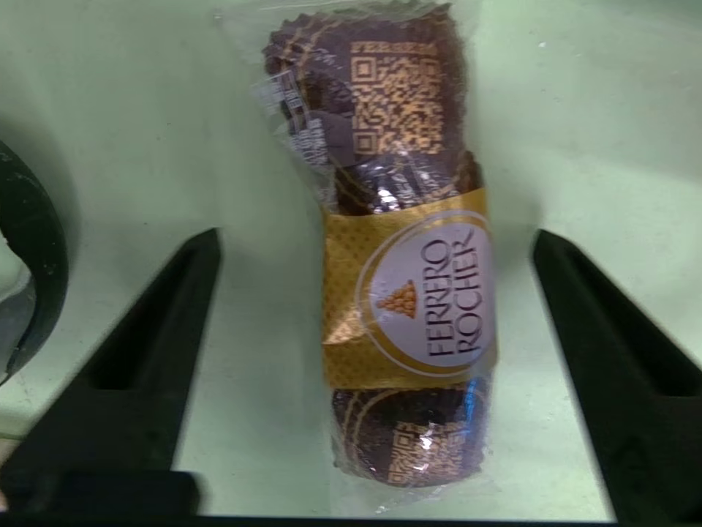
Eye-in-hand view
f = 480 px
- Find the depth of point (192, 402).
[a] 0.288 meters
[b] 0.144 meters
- b
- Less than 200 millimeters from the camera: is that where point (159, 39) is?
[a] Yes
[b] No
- a
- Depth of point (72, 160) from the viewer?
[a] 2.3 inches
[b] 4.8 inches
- b
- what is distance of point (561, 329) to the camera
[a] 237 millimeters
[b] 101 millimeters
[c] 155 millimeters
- b
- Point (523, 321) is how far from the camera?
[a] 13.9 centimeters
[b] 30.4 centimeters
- a
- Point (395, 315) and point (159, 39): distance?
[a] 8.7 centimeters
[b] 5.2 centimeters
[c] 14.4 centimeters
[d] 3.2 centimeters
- a
